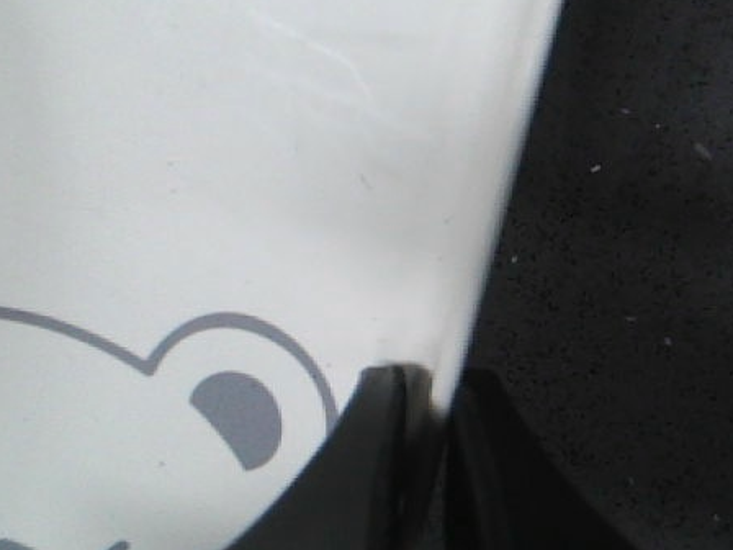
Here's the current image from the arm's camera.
Q: Guess how far the surface at x=197, y=419 is from the lens.
A) 38 millimeters
B) 73 millimeters
C) 141 millimeters
A: C
Q: Guess how far the surface at x=295, y=25 is from the lens.
A) 120 millimeters
B) 231 millimeters
C) 32 millimeters
D) 62 millimeters
A: A
Q: Guess how far the surface at x=77, y=143 is from the lens.
A) 39 millimeters
B) 90 millimeters
C) 136 millimeters
D) 59 millimeters
A: C
